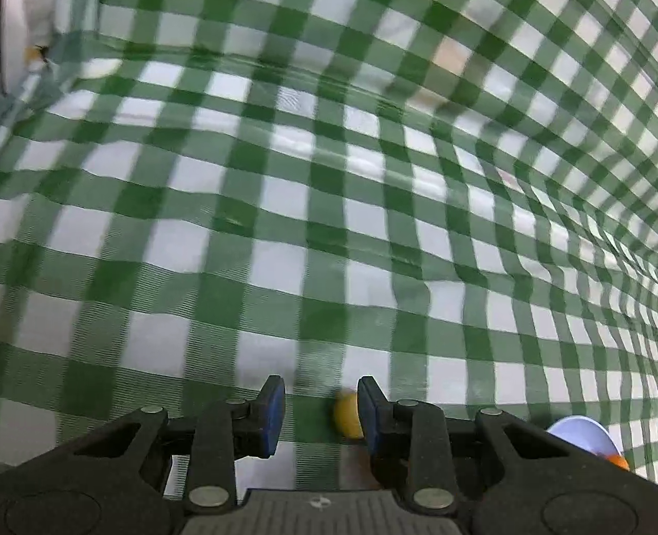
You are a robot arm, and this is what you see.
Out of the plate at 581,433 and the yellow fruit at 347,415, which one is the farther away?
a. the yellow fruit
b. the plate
b. the plate
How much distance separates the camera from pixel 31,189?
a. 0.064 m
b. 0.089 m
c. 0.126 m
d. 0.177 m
d. 0.177 m
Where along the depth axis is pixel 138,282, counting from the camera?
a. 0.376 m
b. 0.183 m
b. 0.183 m
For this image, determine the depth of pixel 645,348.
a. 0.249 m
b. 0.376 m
b. 0.376 m
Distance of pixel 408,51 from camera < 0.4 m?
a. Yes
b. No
a. Yes
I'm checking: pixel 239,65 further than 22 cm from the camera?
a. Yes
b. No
a. Yes
